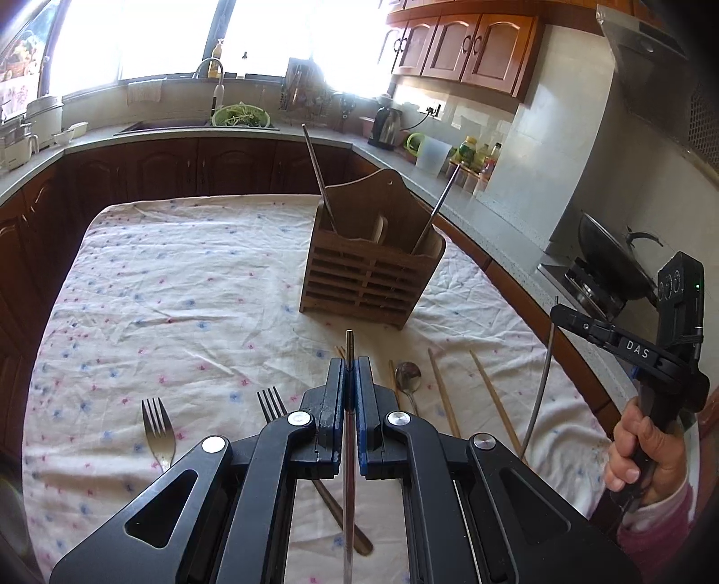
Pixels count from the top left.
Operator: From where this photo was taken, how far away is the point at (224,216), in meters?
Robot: around 0.475m
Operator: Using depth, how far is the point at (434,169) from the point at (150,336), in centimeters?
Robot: around 114.8cm
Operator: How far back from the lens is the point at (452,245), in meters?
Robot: around 0.630m
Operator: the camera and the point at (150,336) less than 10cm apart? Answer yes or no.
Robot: no
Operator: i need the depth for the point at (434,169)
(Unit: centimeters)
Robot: around 104.8cm
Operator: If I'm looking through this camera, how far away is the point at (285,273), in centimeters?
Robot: around 40.0cm
